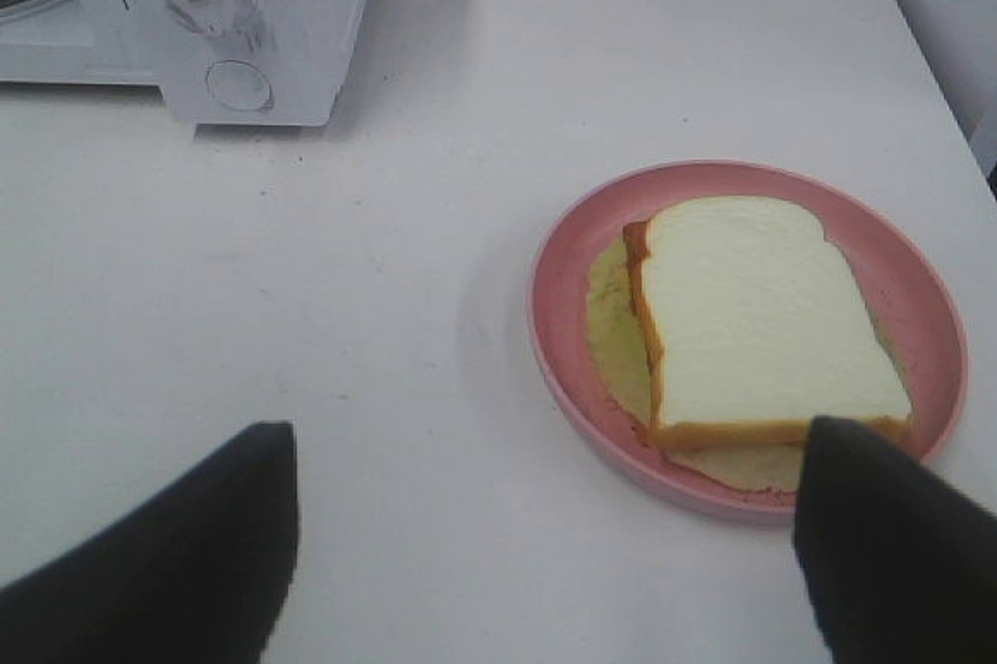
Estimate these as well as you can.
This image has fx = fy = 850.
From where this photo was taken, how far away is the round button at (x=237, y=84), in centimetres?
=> That's 49.3 centimetres.
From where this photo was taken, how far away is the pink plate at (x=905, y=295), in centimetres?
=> That's 44.7 centimetres.
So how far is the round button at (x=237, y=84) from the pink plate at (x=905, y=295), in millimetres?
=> My estimate is 385 millimetres.
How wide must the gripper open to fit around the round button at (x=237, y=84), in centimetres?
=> Looks like 3.5 centimetres.
